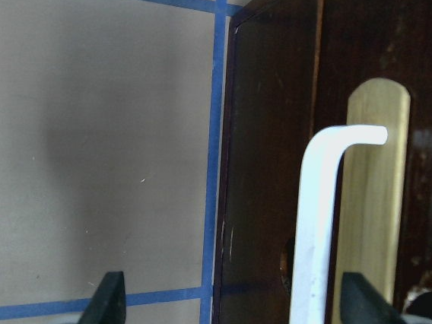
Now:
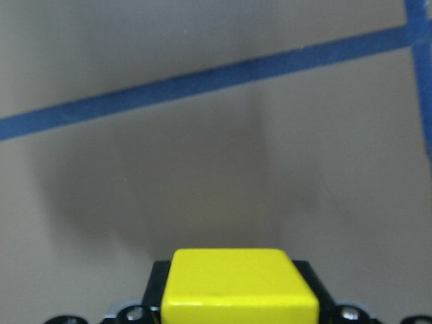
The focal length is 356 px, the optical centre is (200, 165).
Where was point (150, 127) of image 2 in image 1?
out of view
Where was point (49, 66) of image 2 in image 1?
out of view
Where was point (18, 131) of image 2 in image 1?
out of view
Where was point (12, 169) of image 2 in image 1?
out of view
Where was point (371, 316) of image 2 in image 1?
on the gripper
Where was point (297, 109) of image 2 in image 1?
out of view
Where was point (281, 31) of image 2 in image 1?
out of view
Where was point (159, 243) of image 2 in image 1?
out of view
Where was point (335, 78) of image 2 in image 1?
out of view
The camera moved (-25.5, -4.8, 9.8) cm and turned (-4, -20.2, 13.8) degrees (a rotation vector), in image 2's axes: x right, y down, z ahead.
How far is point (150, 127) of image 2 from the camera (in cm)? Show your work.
Match in image 1: out of view, so can't triangulate
Depth ~ 16.4 cm
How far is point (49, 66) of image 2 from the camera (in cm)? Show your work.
Match in image 1: out of view, so can't triangulate
Depth ~ 15.8 cm
